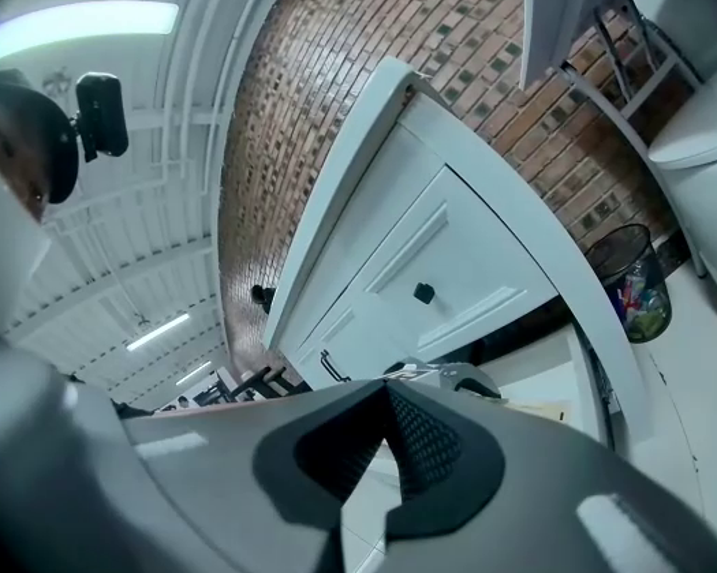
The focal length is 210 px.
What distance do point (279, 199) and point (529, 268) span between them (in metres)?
1.35

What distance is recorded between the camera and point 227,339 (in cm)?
391.1

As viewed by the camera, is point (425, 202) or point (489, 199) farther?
point (425, 202)

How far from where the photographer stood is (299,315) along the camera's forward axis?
61.9cm

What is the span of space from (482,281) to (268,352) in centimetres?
295.8

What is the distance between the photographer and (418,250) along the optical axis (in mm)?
290

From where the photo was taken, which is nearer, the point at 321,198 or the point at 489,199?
the point at 489,199

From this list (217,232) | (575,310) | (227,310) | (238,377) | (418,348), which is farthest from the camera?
(238,377)

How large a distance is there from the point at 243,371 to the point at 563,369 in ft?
15.38

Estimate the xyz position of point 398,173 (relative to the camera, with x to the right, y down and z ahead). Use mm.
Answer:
(53, -158, 262)

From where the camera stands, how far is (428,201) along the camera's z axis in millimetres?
250

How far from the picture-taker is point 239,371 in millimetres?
3847

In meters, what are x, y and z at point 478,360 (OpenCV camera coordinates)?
(0.301, 0.193, 0.455)

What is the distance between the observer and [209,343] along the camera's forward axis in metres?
3.69

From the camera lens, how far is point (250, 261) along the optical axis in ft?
6.00

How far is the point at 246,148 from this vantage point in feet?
4.09

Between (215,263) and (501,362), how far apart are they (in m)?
3.26

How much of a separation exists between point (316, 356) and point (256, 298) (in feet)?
2.38

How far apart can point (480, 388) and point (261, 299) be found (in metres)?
1.22

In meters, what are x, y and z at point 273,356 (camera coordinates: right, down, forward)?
(-1.119, 0.917, 2.590)

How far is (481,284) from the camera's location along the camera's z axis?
25.0 centimetres

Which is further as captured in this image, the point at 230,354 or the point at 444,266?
the point at 230,354

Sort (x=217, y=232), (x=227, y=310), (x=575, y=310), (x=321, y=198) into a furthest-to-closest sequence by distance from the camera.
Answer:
1. (x=227, y=310)
2. (x=217, y=232)
3. (x=321, y=198)
4. (x=575, y=310)
